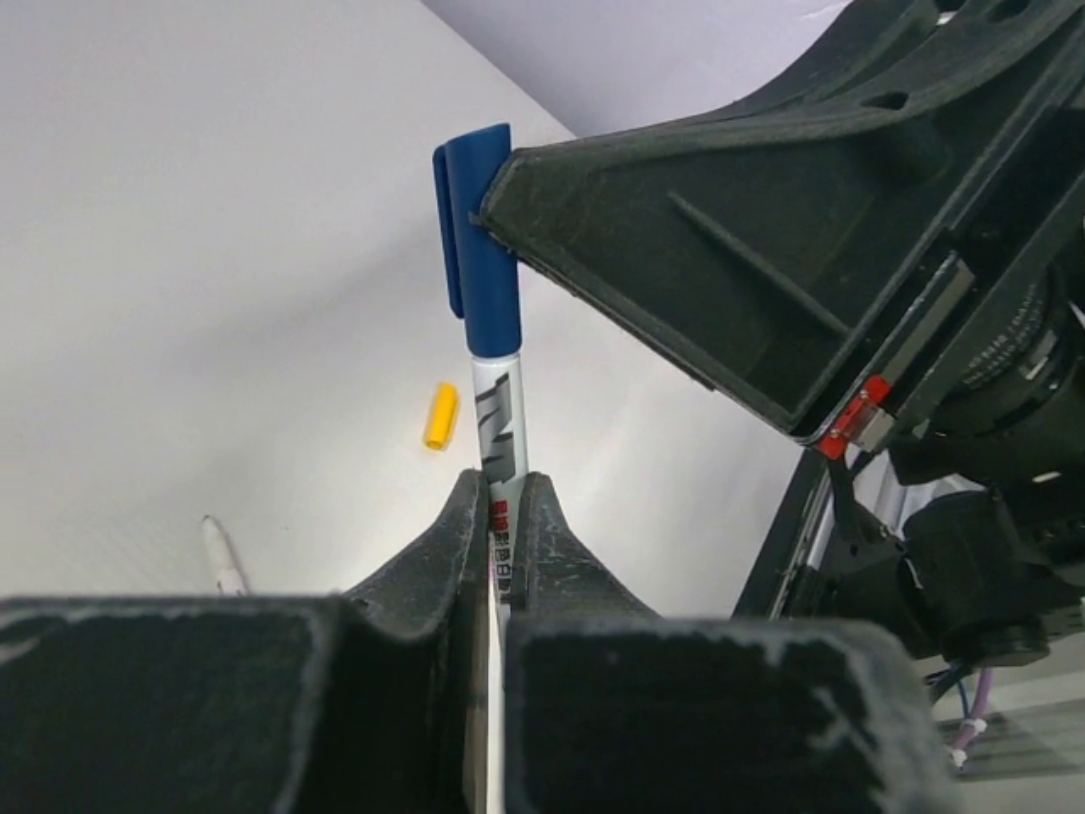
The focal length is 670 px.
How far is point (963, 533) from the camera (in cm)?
35.1
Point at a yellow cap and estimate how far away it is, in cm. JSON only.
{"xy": [446, 399], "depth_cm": 39.8}
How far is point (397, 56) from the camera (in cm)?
57.0
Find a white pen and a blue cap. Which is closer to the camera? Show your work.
White pen: at (221, 551), depth: about 30.4 cm
Blue cap: at (480, 270), depth: about 12.0 cm
Depths: 12.0 < 30.4
Answer: blue cap
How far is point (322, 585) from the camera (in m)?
0.317
